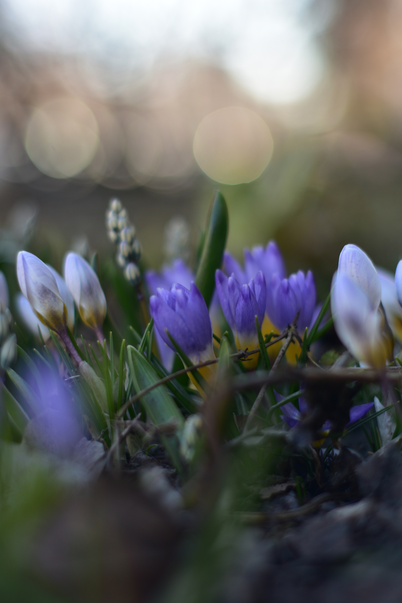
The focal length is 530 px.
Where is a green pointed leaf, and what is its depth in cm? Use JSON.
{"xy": [156, 401], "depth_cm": 18.6}
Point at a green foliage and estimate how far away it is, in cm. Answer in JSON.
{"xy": [213, 246], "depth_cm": 25.0}
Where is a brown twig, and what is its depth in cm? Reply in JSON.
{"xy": [274, 368], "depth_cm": 18.8}
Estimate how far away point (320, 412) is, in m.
0.16
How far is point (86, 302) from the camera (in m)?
0.23
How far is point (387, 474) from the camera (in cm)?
16.3
